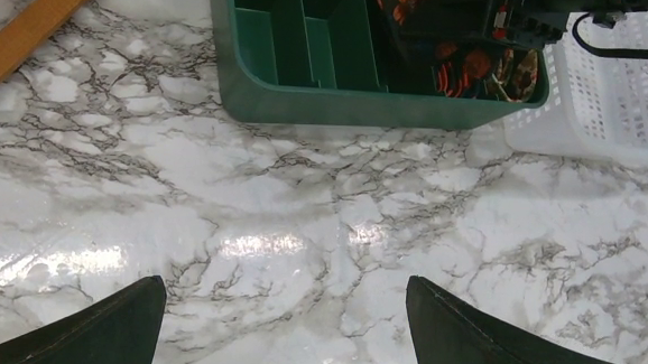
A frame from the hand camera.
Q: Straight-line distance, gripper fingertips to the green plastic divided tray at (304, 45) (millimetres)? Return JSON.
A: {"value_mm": 252}
